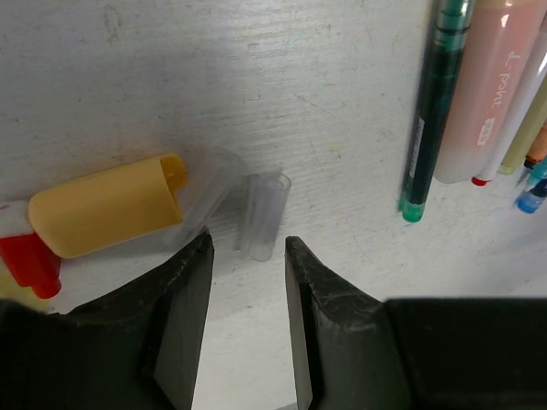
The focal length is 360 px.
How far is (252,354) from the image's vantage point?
242mm

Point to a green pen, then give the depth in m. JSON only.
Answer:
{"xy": [438, 98], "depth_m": 0.128}

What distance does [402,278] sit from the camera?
236 millimetres

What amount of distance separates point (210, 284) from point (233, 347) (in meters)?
0.10

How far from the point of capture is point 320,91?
0.389 ft

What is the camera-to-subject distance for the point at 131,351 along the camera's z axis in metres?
0.06

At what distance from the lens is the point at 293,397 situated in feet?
1.11

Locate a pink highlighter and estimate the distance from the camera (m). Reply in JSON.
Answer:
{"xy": [502, 80], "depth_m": 0.122}

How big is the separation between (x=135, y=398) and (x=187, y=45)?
0.276 feet

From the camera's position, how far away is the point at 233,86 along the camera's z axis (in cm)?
10.7

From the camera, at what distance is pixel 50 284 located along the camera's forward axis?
12.2 cm

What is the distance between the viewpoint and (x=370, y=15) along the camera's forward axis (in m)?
0.11

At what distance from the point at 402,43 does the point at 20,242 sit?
0.13 metres

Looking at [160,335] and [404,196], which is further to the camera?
[404,196]

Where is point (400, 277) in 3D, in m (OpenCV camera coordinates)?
(0.081, 0.046, 0.235)

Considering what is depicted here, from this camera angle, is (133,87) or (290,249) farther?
(290,249)

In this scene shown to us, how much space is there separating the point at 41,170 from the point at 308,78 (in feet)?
0.28

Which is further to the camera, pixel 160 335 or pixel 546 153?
pixel 546 153

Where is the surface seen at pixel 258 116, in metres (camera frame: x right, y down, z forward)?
(-0.005, -0.029, 0.117)
